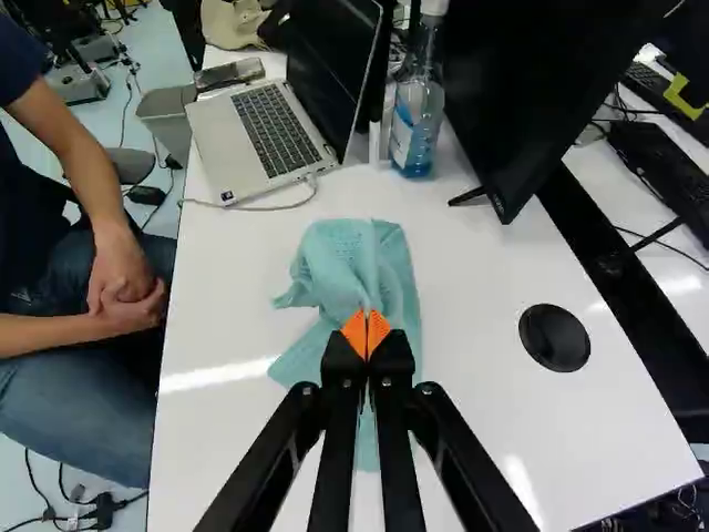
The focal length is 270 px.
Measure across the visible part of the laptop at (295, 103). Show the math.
Actual span ≈ 35.5 cm
Edges: (210, 187), (380, 22)
Apparent span = √((380 − 210)² + (187 − 22)²) = 237 px
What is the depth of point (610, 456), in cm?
29.1
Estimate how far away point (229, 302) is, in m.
0.370
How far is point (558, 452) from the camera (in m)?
0.293
